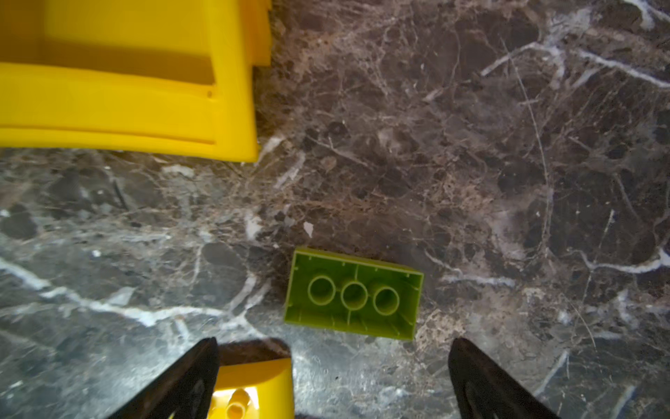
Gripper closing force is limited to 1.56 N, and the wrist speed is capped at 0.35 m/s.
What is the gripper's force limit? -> The gripper's closing force is limited to 1.56 N.
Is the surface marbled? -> Yes, it is.
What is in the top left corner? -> Part of a yellow plastic container
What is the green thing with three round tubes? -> It is a toy building brick lying upside down.
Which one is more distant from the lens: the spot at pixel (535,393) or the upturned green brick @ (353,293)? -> The spot at pixel (535,393)
